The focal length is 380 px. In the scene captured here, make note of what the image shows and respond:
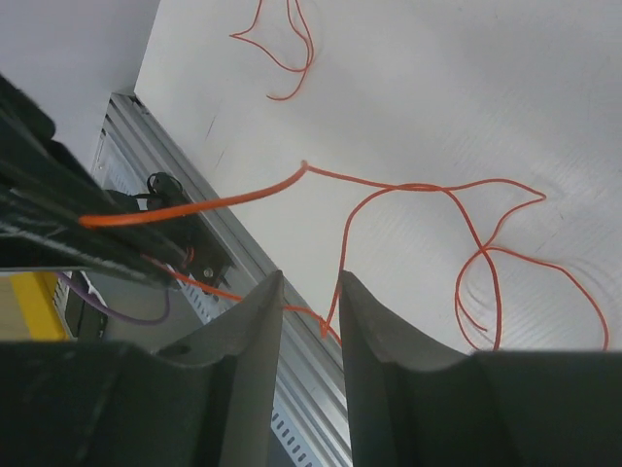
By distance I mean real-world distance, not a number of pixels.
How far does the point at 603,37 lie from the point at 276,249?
13.17 inches

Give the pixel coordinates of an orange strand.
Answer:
[325, 324]

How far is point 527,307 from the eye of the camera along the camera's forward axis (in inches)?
11.16

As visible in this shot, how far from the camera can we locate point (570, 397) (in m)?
0.03

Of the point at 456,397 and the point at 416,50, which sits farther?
the point at 416,50

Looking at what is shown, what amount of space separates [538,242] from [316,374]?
0.26 metres

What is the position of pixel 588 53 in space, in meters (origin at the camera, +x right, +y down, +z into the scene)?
(0.183, -0.123, 0.249)

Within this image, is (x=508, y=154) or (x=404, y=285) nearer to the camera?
(x=508, y=154)

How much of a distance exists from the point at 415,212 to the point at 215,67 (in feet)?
1.08

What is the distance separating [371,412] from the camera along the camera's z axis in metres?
0.06

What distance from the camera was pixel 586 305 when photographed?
260mm

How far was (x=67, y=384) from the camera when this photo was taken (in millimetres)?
32

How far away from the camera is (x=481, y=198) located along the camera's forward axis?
11.69 inches

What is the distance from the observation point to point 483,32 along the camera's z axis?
0.29 metres

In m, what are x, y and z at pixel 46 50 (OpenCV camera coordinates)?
(-0.386, -0.273, 0.544)

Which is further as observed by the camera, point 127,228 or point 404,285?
point 404,285

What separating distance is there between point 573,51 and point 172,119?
488mm

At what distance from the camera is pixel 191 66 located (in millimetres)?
515
